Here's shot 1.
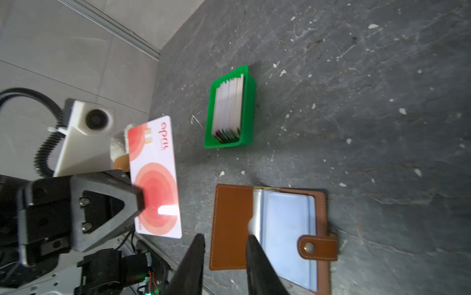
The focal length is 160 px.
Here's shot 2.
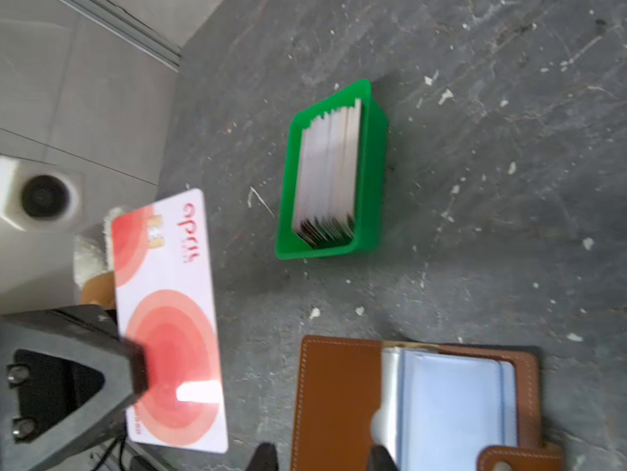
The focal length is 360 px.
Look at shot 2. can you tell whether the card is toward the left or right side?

left

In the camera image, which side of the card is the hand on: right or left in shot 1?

right

